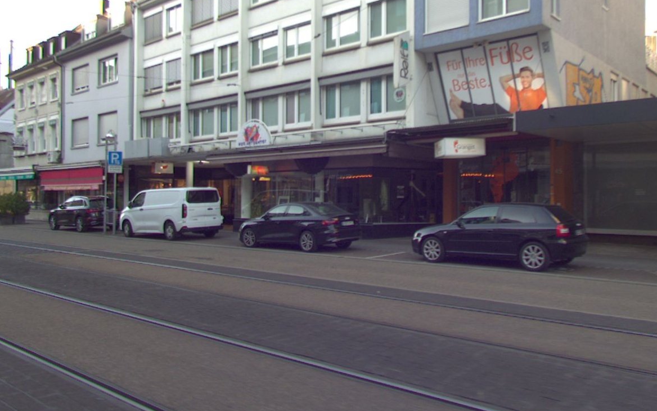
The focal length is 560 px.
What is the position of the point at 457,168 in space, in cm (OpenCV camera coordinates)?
(468, -132, 2023)

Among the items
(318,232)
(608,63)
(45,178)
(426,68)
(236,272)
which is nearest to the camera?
(236,272)

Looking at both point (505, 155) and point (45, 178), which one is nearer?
point (505, 155)

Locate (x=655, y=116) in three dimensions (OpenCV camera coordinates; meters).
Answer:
(7.33, -1.93, 12.46)

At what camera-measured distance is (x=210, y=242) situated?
67.4 ft

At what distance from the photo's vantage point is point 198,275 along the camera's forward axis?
10.4 meters

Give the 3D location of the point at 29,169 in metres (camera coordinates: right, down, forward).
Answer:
(-19.31, -2.27, 36.41)

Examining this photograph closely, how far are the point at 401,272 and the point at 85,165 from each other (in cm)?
2481

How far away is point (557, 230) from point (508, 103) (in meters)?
7.75

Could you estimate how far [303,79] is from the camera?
22688mm

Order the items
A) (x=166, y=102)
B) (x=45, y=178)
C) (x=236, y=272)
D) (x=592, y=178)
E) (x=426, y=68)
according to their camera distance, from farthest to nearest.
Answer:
(x=45, y=178)
(x=166, y=102)
(x=426, y=68)
(x=592, y=178)
(x=236, y=272)

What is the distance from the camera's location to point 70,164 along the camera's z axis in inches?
1420

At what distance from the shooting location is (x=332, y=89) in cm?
2190

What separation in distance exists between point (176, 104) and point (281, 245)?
48.2 feet

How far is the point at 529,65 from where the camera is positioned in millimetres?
17181

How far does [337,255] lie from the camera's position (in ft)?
51.7

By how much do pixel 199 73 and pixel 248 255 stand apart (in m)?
14.6

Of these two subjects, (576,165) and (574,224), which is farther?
(576,165)

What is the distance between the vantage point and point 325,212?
16.4 meters

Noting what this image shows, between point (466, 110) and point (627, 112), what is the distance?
6.83 m

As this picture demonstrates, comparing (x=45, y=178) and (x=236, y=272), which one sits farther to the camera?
(x=45, y=178)

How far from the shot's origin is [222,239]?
21.9 m

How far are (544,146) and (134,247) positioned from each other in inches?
545
